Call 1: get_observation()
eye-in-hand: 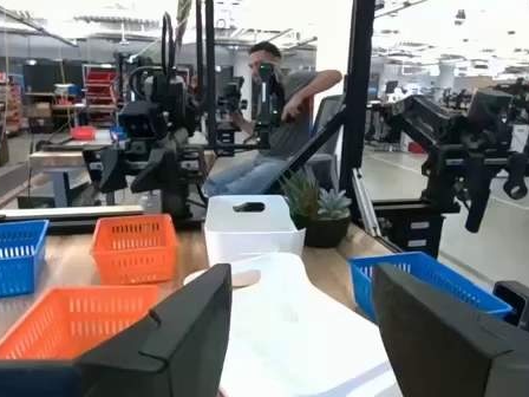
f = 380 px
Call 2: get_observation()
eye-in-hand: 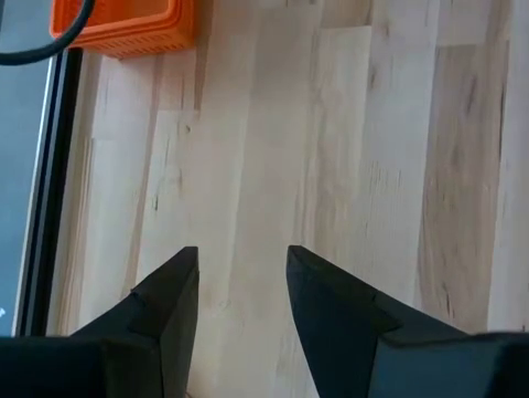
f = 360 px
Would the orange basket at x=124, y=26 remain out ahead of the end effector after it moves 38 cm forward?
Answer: No.
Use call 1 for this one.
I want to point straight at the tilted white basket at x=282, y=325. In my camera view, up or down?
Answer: down
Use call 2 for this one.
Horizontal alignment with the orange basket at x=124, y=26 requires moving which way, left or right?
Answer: left
